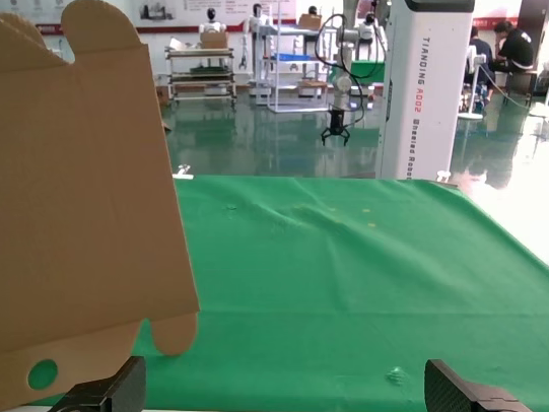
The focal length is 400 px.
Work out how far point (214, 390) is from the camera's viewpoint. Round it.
around 32 centimeters
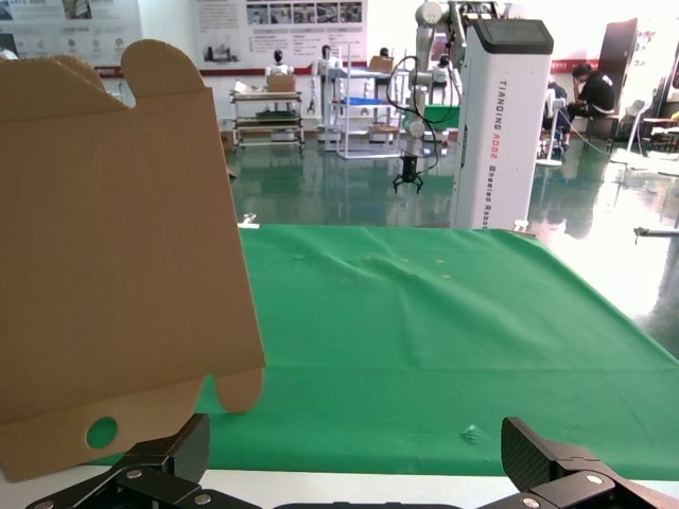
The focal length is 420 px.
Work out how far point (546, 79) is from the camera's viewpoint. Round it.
around 167 centimeters
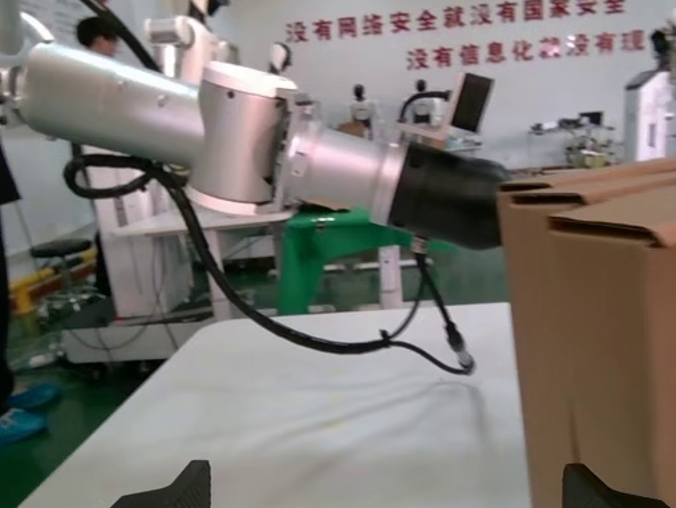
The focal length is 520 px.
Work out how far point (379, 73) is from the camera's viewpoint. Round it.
around 563 centimeters
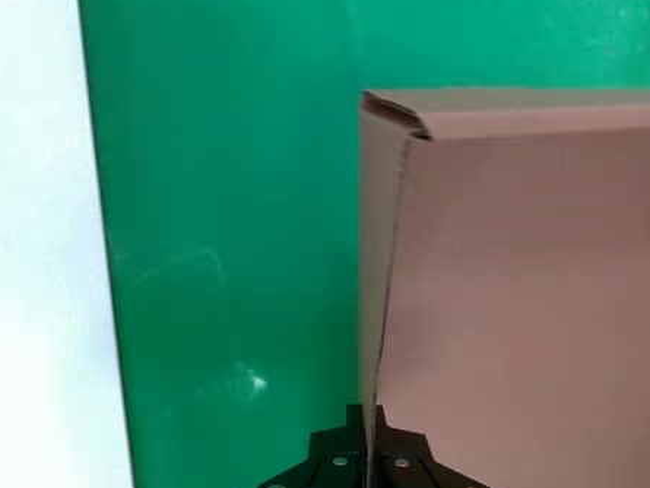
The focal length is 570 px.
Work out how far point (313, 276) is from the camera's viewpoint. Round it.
around 25 centimeters
